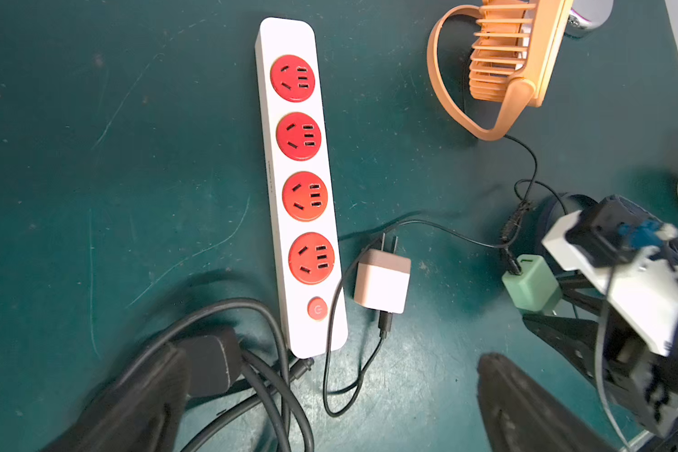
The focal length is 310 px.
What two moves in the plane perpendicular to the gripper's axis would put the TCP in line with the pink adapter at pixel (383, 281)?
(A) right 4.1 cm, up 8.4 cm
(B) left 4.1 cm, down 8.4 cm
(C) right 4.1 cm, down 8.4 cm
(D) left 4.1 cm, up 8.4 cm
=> C
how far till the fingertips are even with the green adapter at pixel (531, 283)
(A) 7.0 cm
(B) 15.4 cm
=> B
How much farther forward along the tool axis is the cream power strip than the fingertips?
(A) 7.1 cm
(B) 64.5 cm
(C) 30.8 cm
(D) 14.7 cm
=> D
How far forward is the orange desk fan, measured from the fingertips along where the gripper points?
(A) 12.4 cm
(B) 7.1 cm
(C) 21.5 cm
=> C
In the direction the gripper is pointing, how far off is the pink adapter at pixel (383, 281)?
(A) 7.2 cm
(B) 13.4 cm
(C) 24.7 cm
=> B
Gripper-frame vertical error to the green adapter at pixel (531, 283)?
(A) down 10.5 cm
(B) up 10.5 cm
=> A
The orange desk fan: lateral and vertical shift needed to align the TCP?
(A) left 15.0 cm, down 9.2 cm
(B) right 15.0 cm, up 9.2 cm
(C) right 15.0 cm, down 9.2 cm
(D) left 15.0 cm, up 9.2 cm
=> B
